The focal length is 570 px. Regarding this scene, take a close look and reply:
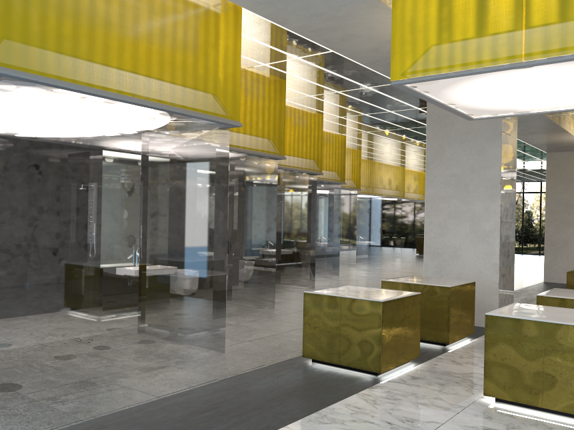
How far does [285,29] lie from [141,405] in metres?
7.47

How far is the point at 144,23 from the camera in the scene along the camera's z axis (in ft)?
25.6

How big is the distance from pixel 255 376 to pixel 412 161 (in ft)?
93.0

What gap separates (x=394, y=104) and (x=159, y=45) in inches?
454

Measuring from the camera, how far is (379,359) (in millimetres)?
8708

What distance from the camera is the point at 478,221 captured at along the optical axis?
46.2 feet

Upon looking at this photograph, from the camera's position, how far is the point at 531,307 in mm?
8805

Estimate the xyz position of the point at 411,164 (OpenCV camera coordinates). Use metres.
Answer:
(7.36, -3.09, 37.15)

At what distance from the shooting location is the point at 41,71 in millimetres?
6355

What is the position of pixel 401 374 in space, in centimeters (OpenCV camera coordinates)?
(165, 241, 914)

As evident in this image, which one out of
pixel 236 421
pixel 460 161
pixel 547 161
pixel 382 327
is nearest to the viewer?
pixel 236 421

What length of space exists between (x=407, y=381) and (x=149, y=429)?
421 centimetres

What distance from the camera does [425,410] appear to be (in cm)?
747

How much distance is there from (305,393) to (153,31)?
5426 millimetres

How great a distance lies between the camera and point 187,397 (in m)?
7.14

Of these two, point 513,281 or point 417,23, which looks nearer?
point 417,23

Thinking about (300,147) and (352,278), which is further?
(352,278)

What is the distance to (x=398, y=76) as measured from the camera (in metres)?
8.01

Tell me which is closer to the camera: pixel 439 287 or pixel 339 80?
pixel 439 287

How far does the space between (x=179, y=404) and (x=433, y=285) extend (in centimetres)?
612

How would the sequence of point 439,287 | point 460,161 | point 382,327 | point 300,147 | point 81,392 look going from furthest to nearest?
1. point 300,147
2. point 460,161
3. point 439,287
4. point 382,327
5. point 81,392

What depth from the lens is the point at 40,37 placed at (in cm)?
633

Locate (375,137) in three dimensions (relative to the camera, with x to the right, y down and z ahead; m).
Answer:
(3.58, -3.29, 25.37)
